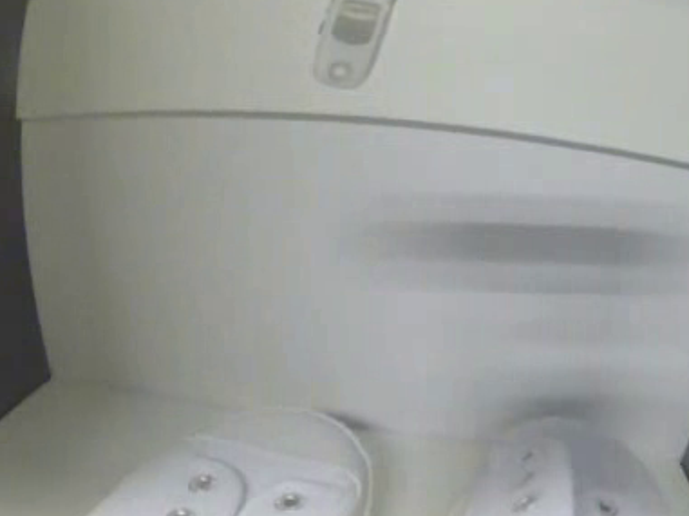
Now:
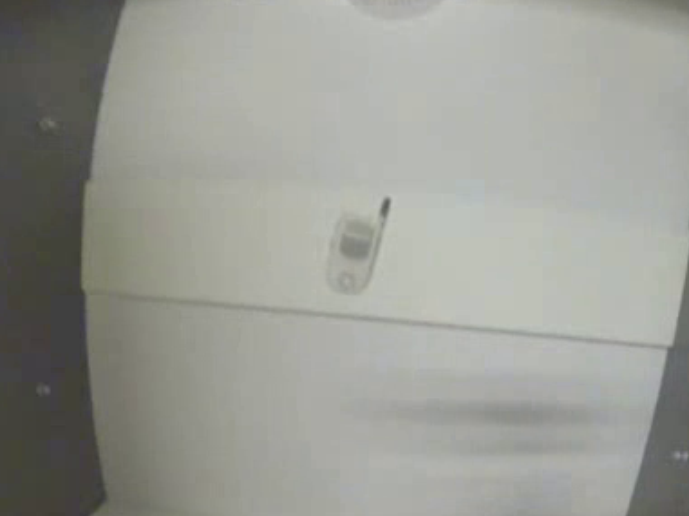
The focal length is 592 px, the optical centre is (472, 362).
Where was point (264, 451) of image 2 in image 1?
[228, 310]
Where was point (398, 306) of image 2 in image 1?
[409, 105]
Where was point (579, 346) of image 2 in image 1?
[656, 173]
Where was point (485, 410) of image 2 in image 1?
[523, 254]
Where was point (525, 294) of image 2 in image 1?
[584, 96]
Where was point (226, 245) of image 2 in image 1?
[186, 43]
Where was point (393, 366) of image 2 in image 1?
[398, 190]
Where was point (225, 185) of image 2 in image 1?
out of view
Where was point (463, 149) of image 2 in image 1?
out of view
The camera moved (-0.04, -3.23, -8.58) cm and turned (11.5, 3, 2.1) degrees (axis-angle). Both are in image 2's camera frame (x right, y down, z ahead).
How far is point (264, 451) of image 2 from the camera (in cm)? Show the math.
Match in image 1: (228, 310)
Lens distortion: too large to triangulate
Depth ≈ 32.5 cm
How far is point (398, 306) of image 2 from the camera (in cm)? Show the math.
Match in image 1: (409, 105)
Lens distortion: too large to triangulate
Depth ≈ 30.3 cm
